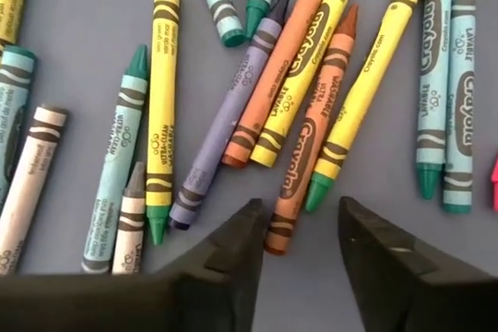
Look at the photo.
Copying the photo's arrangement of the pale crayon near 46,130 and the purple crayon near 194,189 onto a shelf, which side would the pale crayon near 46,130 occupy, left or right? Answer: left
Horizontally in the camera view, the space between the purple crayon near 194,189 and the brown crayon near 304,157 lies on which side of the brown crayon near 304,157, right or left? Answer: left
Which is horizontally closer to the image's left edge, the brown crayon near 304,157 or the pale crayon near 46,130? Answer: the pale crayon
